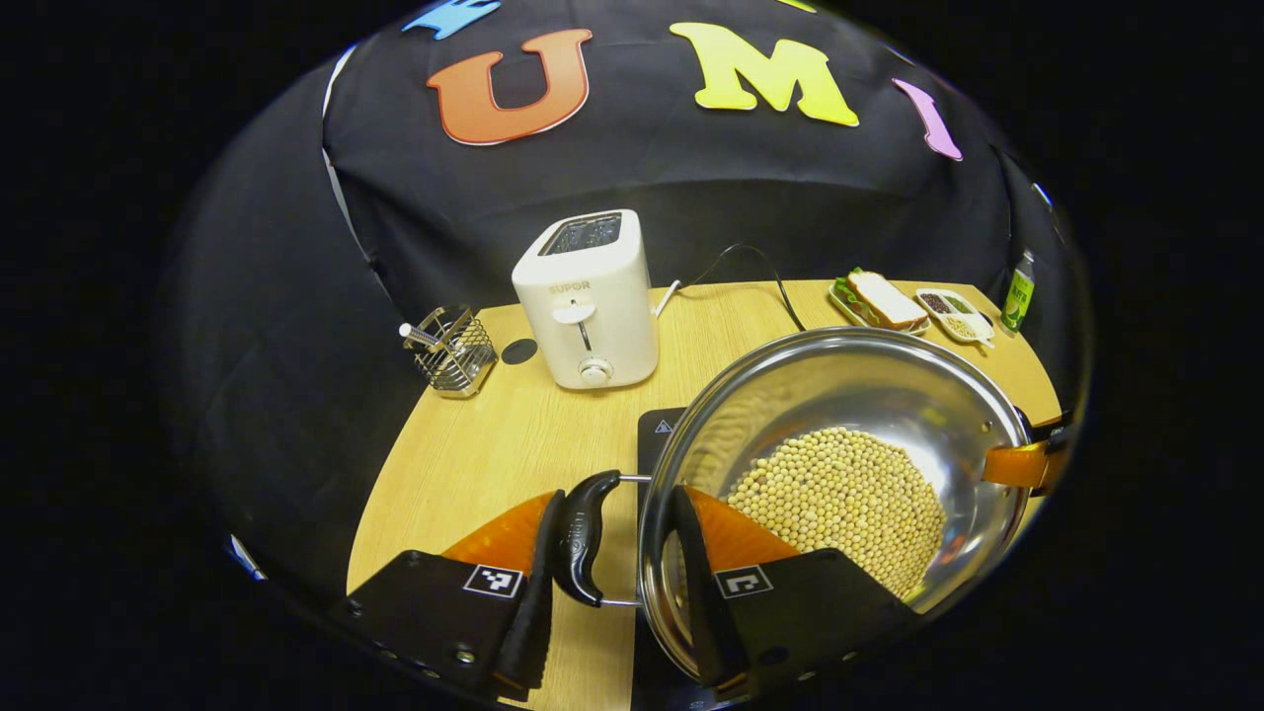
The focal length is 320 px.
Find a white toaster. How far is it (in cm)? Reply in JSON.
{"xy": [581, 273], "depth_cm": 22.6}
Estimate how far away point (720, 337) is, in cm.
37.5
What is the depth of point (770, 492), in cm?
17.2
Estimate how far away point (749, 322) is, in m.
0.390
